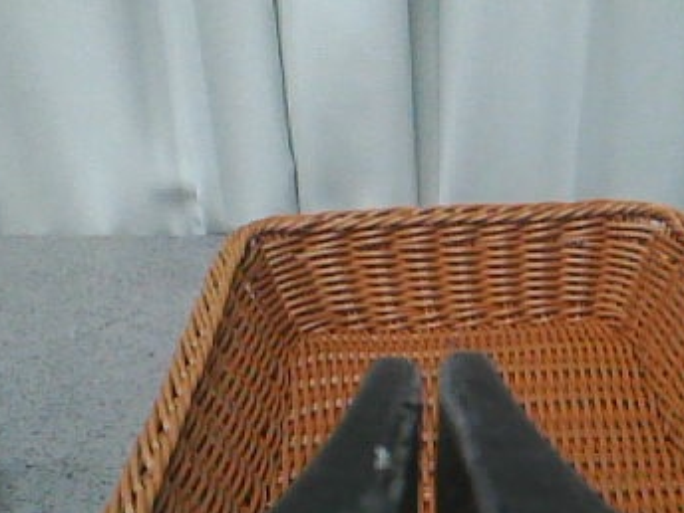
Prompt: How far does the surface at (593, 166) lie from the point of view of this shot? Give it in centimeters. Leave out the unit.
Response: 62.3

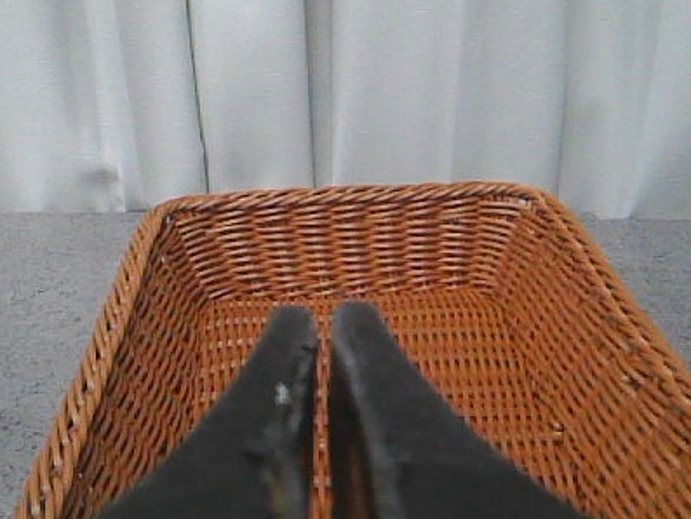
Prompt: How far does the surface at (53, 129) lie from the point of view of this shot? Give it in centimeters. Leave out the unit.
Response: 62.5

